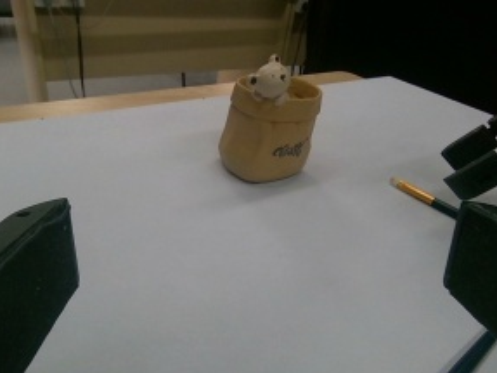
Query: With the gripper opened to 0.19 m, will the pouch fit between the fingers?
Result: yes
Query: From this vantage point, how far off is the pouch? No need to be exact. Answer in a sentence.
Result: The pouch appears at a camera distance of 0.31 m.
